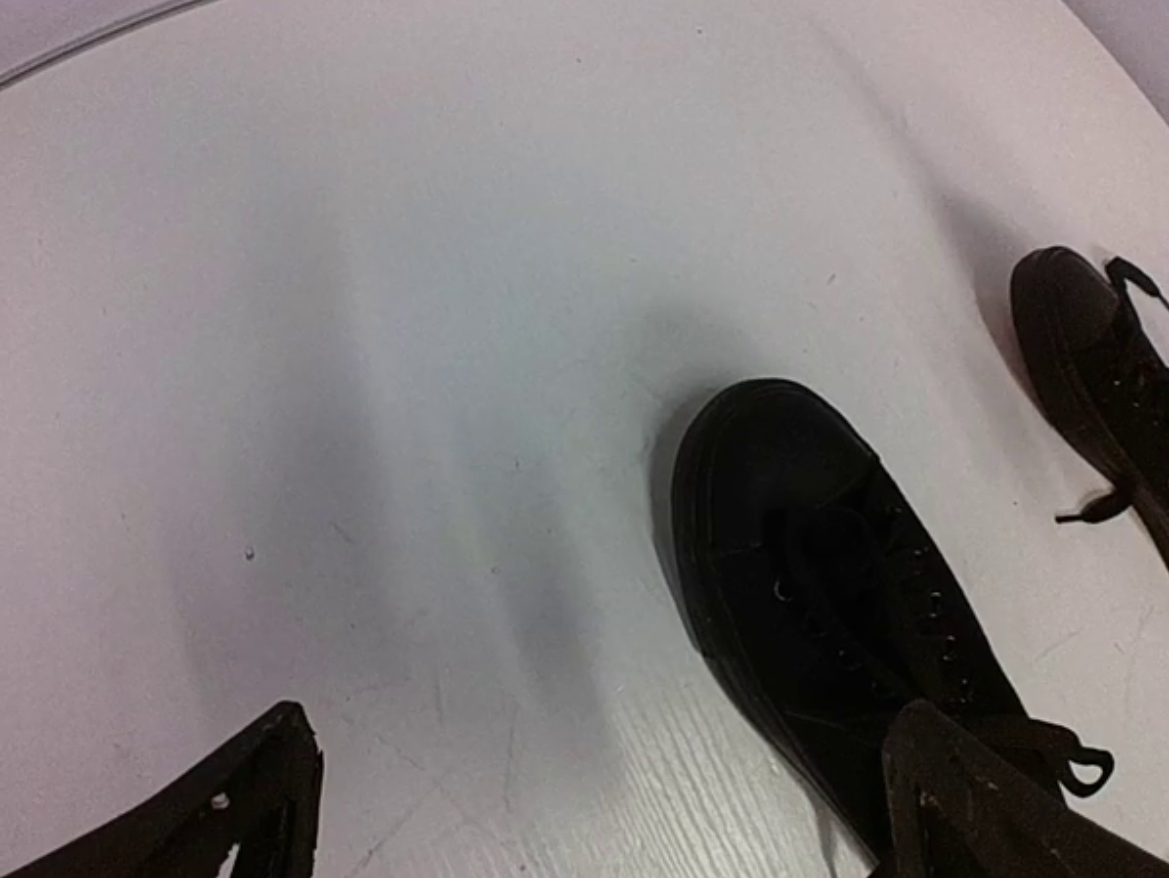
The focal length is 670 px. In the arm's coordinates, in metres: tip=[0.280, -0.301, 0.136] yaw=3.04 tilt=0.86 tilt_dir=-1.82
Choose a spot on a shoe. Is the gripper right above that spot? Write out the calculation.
Shoe: at (831, 618)
Going straight down, the gripper lands at: (547, 702)
Error right in the picture ≈ 0.087 m
Error up in the picture ≈ 0.026 m
Picture right, in the arm's axes = (cos(yaw), sin(yaw)) = (cos(3.04), sin(3.04)) = (-0.995, 0.101)
Picture up, in the arm's axes = (-sin(yaw), cos(yaw)) = (-0.101, -0.995)
Move = error right · picture right + error up · picture up = 0.087 · (-0.995, 0.101) + 0.026 · (-0.101, -0.995) = (-0.089, -0.017) m
Target = tip + move = (0.280, -0.301) + (-0.089, -0.017) = (0.191, -0.318) m
Length of the move = √((-0.089)² + (-0.017)²) = 0.091 m
Lined up (within 0.02 m)? 0.091 ≥ 0.02, so no
